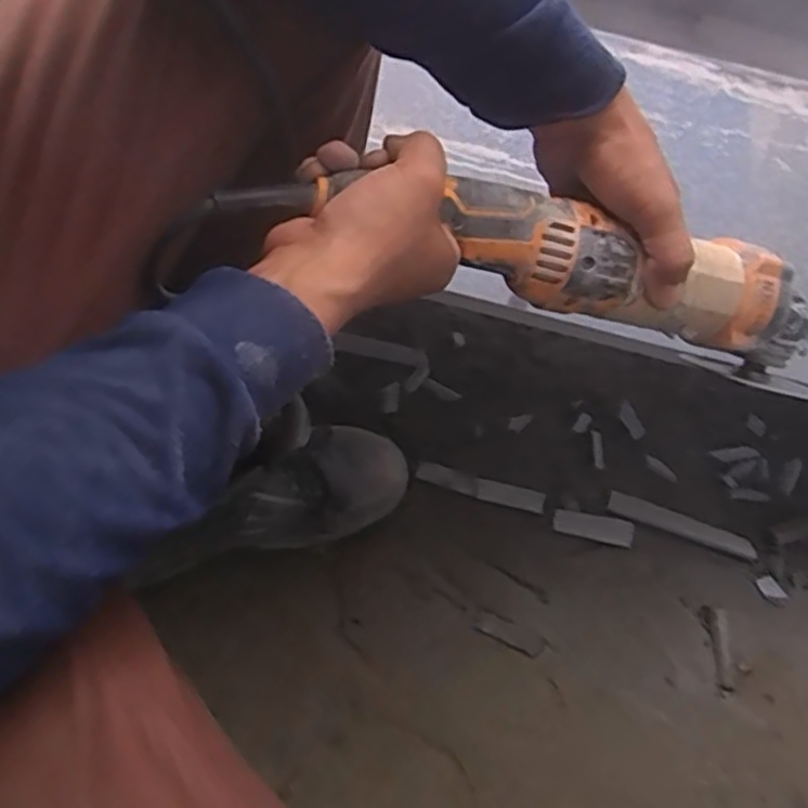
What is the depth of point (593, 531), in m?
0.69
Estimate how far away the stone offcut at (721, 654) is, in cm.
65.0
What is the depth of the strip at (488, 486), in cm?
70.5
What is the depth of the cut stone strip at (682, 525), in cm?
70.2
